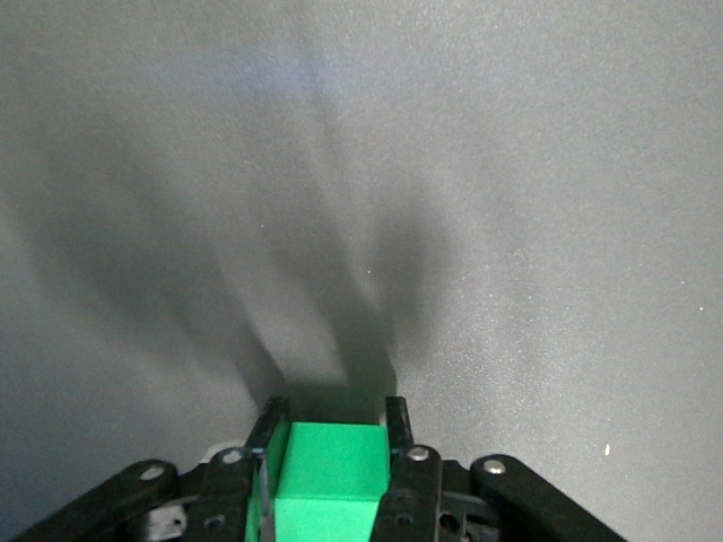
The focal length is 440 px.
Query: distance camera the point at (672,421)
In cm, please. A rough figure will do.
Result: It's 16cm away.
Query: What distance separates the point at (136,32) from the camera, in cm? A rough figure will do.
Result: The depth is 12cm.
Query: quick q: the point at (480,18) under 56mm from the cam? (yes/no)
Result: no
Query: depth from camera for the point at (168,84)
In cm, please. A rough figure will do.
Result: Its depth is about 13cm.
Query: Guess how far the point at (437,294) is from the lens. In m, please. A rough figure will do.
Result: Maybe 0.15m.
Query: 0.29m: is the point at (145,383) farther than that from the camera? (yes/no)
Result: no
